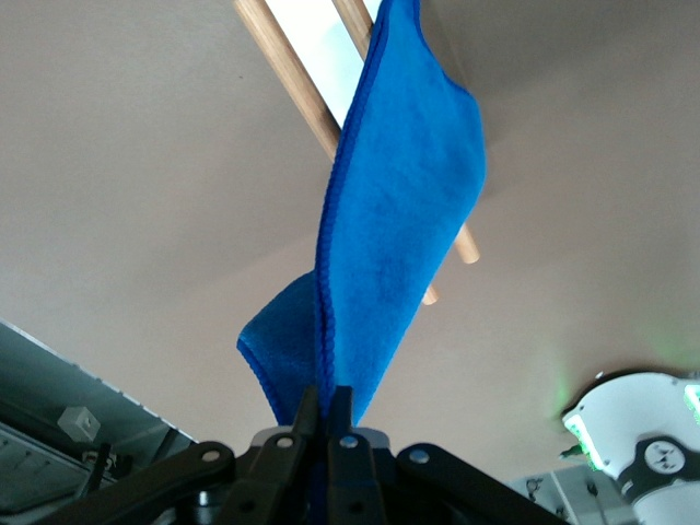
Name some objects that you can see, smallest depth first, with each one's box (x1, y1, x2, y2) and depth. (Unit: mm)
wooden rod: [234, 0, 340, 160]; 208 mm
wooden rod: [332, 0, 373, 60]; 230 mm
wooden rod: [422, 284, 439, 305]; 333 mm
wooden rod: [454, 223, 480, 265]; 333 mm

